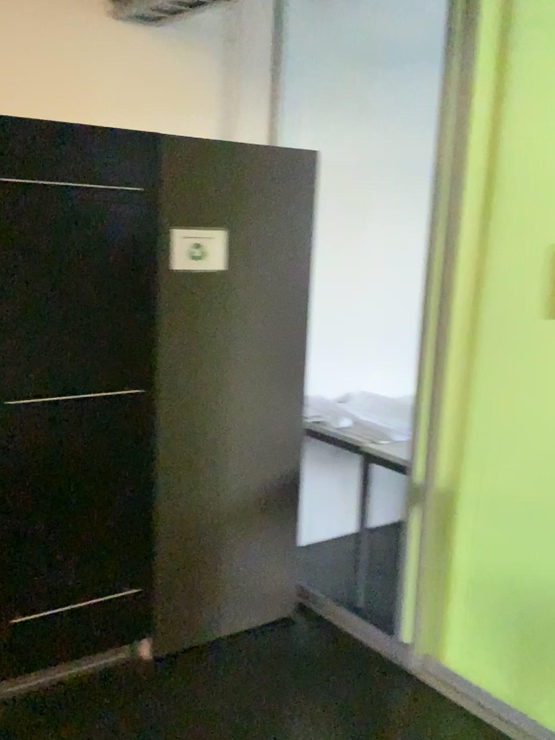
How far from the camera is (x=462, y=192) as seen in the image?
8.82 feet

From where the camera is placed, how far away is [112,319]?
271cm

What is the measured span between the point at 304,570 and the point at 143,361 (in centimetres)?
177

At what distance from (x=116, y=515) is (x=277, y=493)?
0.73 metres

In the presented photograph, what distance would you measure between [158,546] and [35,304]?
1.01m

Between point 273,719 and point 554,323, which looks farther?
point 273,719

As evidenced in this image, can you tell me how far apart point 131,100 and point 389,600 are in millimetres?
2406

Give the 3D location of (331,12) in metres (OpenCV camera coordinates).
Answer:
(0.25, -1.64, 3.78)

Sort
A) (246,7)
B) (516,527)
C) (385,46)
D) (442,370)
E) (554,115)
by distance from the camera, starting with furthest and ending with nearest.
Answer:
1. (385,46)
2. (246,7)
3. (442,370)
4. (516,527)
5. (554,115)

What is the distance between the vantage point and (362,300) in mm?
4219

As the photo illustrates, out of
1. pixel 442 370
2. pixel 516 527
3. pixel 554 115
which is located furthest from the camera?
pixel 442 370

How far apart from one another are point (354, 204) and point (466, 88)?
1456 mm

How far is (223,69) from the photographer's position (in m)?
3.49

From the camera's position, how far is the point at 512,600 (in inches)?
104

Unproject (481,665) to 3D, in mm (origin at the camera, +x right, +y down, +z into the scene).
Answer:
(698, 1012, 2769)

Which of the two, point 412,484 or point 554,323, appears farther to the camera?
point 412,484

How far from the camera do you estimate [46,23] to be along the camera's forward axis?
298 centimetres

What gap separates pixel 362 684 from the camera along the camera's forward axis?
114 inches

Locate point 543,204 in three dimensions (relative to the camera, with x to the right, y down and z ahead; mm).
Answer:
(795, -495, 2450)

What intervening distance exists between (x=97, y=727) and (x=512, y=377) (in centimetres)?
173

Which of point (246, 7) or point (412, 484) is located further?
point (246, 7)

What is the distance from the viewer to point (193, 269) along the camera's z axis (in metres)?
2.86

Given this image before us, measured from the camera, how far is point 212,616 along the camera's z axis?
3.19 m
